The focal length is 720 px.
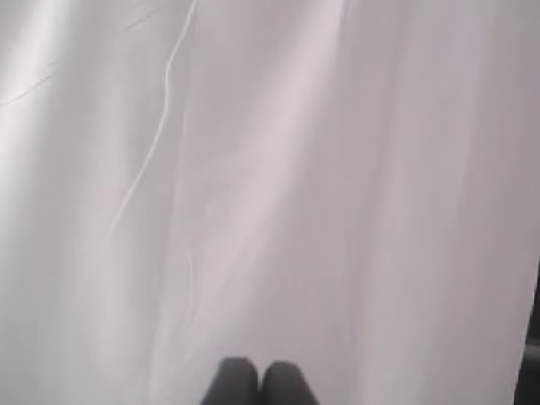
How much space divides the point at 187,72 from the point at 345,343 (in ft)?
1.184

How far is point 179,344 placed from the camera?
0.831m

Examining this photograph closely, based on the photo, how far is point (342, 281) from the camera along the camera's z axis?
83.0 centimetres

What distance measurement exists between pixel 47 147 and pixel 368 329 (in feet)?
1.387

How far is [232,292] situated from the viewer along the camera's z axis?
828mm

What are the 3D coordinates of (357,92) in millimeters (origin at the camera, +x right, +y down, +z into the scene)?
(98, -124, 813)

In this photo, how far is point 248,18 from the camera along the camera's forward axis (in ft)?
2.649

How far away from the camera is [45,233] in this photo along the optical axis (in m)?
0.815

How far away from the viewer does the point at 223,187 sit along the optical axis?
2.688 ft

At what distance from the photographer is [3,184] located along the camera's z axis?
81.1 cm

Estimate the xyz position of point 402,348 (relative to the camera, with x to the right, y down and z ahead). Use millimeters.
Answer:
(155, 171, 839)

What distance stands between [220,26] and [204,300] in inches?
12.25

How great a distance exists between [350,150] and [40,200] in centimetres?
35.6

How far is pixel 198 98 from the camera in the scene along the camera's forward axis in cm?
81.2

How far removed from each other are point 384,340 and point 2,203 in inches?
18.37

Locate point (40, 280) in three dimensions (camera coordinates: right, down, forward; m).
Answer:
(-0.265, 0.090, 0.822)

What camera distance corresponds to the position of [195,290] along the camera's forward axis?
2.713ft

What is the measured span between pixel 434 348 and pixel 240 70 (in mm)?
392
